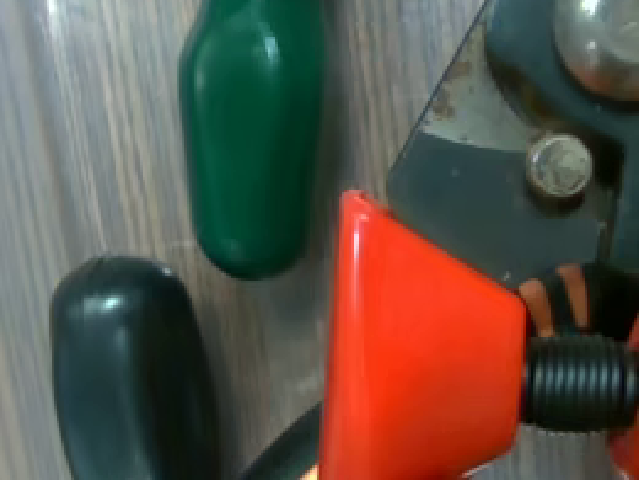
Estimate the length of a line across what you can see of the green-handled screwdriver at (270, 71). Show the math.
Physical size ≈ 1.9 cm
Endpoints: (180, 71), (325, 71)
Size in the image = 325 - 180 = 145 px
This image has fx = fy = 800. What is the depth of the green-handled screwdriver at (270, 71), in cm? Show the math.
Depth = focal length × physical size / size in the image = 800 × 1.9 / 145 = 10.5 cm
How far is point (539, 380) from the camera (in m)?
0.07
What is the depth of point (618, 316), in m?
0.08
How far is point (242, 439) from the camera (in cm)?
13.0
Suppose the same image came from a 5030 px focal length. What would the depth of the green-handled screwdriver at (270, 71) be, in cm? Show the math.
Depth = focal length × physical size / size in the image = 5030 × 1.9 / 145 = 65.9 cm
